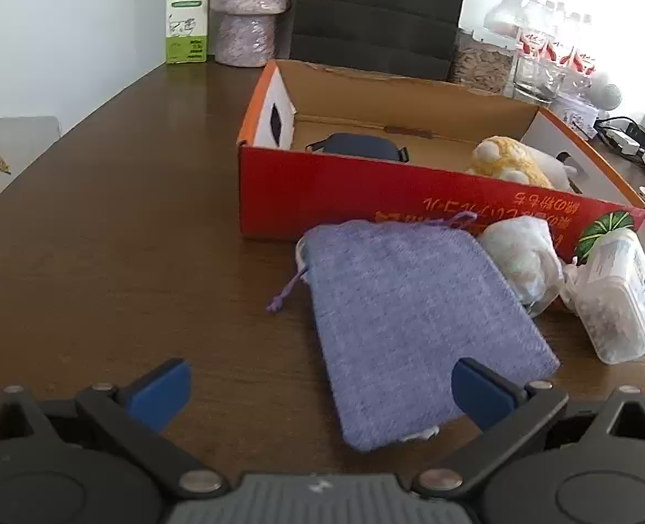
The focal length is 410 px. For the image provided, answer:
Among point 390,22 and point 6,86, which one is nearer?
point 390,22

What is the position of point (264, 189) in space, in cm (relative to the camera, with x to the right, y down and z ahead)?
(-3.6, -4.5, 25.1)

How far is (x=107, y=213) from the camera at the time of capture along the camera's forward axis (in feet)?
0.952

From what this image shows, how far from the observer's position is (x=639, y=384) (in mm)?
216

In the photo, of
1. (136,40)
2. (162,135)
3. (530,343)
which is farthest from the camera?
(136,40)

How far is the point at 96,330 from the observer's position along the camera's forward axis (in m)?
0.210

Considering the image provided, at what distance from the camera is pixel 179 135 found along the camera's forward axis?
40.2 cm

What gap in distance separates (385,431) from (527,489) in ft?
0.379

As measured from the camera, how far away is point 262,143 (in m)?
0.275

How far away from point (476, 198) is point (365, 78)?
23.4cm

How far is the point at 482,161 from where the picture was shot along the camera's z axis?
1.108ft

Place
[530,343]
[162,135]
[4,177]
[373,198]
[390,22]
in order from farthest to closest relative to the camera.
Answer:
[4,177]
[390,22]
[162,135]
[373,198]
[530,343]

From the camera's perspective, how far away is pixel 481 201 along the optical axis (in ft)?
0.839

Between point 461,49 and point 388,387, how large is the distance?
59.4 cm

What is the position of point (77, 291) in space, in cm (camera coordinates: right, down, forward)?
(-15.7, 1.9, 22.9)

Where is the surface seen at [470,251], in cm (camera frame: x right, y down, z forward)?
(8.2, -0.6, 21.7)

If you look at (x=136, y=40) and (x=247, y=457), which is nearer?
(x=247, y=457)

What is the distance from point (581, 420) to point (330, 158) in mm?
194

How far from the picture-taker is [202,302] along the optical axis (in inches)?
9.34

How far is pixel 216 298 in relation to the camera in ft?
0.789

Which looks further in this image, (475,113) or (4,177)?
(4,177)

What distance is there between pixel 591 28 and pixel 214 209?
2.545ft

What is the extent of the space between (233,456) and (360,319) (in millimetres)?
91
